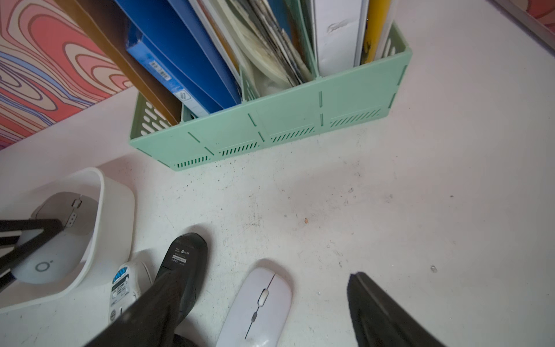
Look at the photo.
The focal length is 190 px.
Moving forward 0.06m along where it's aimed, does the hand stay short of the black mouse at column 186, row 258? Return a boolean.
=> true
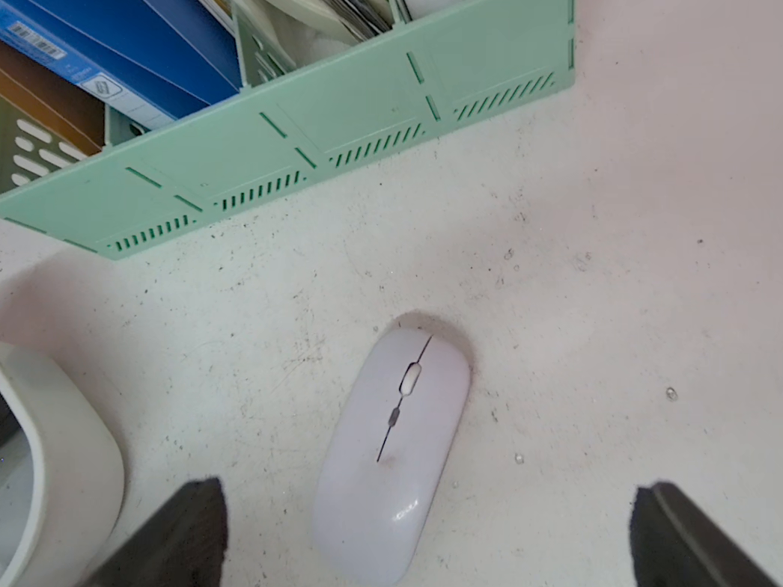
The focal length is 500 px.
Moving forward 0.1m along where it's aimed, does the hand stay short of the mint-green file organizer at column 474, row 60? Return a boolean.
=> true
